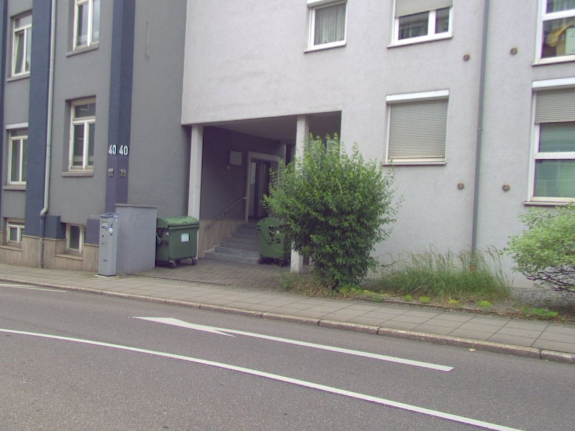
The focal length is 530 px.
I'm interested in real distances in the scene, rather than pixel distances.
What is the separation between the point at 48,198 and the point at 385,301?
11363mm

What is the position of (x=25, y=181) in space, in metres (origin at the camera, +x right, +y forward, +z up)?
(-8.74, 16.67, 1.09)

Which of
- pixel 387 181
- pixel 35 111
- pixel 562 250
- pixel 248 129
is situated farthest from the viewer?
pixel 248 129

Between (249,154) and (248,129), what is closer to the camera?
(248,129)

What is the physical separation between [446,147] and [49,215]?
38.9 ft

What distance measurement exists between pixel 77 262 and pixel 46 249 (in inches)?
68.5

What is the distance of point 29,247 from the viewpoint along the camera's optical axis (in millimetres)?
16550

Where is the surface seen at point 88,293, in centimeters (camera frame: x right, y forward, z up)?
(-459, 1173, -176)

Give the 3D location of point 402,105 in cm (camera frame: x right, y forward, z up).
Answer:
(262, 1314, 253)

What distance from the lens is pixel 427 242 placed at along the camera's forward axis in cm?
1266

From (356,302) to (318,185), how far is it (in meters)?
2.28

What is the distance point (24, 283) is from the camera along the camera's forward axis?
13159 mm

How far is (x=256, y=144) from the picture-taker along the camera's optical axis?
2041 centimetres

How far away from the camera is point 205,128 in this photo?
1777 cm

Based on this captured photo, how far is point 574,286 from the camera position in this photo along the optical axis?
364 inches

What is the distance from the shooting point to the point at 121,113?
14408 millimetres

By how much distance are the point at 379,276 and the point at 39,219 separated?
10.8 meters

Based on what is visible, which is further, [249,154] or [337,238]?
[249,154]

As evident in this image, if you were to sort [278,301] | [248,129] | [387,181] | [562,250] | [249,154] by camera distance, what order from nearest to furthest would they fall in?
1. [562,250]
2. [278,301]
3. [387,181]
4. [248,129]
5. [249,154]

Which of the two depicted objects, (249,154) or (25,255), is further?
(249,154)

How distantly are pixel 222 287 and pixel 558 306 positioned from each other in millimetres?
6378

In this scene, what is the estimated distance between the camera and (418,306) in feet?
32.4

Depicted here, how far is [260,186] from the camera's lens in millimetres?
20983
